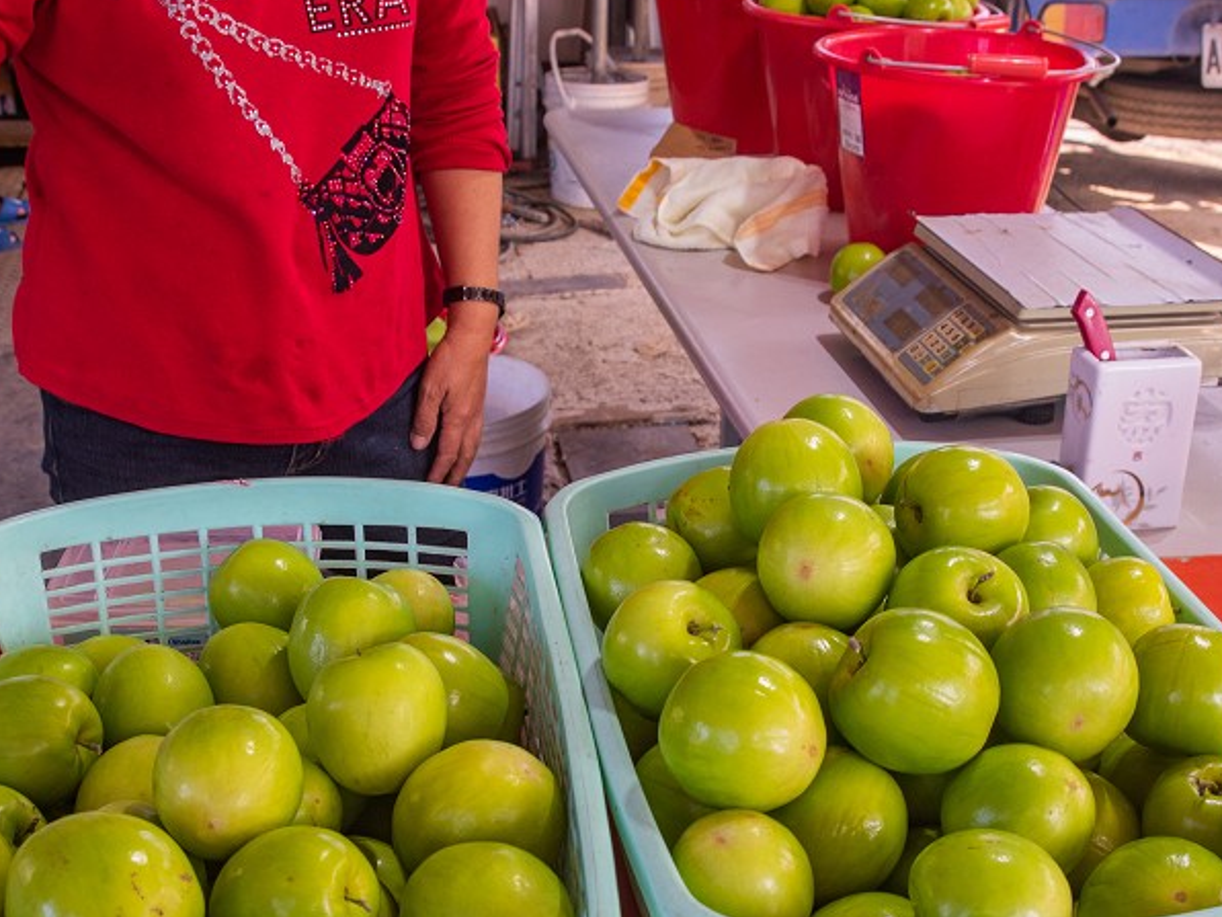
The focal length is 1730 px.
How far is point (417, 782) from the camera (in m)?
0.973
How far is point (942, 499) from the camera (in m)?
1.119
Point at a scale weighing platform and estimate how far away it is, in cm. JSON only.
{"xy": [1024, 298], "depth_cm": 156.4}
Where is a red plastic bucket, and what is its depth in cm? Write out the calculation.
Pixel: (948, 120)
Opposite edges: (839, 152), (1112, 66)
Span in the image = sqrt((1112 - 839)^2 + (152 - 66)^2) = 286 px
Real span: about 31.5 cm
Depth = focal length * real span / span in the image = 1730 * 31.5 / 286 = 190.5 cm
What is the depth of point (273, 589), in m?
1.141
